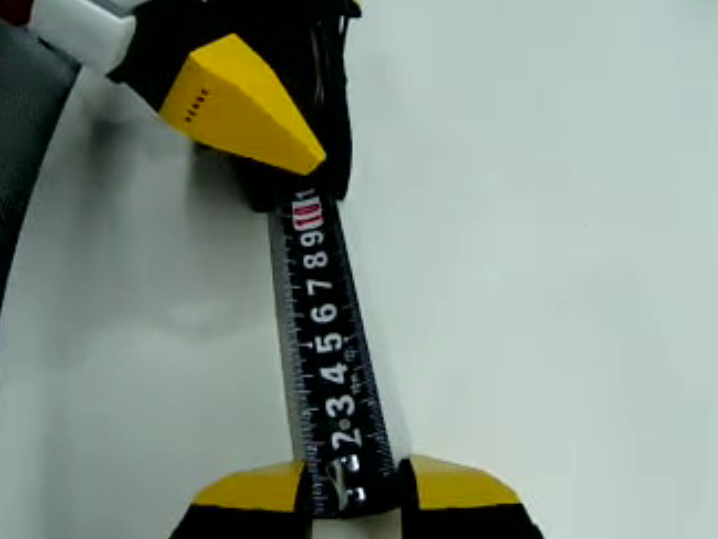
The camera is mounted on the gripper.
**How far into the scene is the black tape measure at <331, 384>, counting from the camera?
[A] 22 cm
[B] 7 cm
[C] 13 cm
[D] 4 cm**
C

